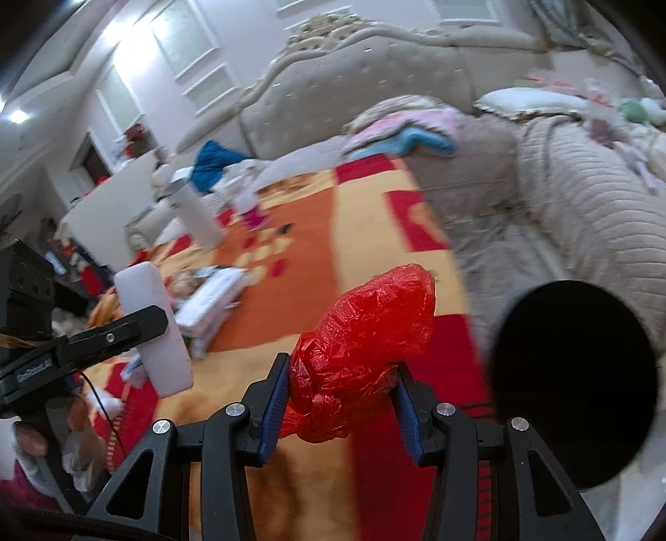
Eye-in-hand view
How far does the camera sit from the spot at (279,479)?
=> roughly 15.1cm
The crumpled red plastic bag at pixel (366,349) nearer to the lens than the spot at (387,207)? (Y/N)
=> Y
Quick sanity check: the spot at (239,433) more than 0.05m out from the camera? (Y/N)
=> Y
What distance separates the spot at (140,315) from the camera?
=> roughly 11.9cm
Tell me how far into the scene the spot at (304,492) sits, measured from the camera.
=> roughly 13.9cm
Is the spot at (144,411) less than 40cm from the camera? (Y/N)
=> Y
